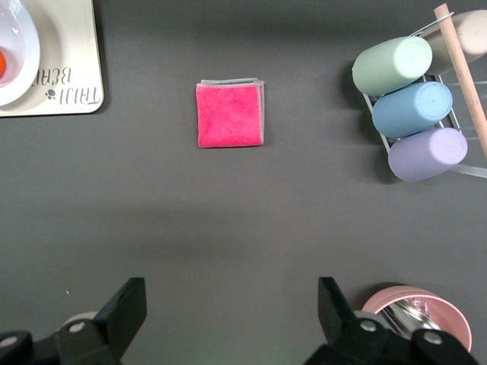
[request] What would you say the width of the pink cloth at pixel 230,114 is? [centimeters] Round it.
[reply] My estimate is 12 centimeters.
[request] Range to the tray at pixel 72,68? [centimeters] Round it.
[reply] Maybe 55 centimeters.
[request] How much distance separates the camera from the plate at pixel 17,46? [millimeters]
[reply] Its depth is about 543 millimeters.
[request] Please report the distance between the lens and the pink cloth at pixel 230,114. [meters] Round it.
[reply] It's roughly 0.53 meters from the lens.
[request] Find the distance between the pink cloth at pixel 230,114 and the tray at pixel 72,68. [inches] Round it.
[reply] Estimated: 12 inches.
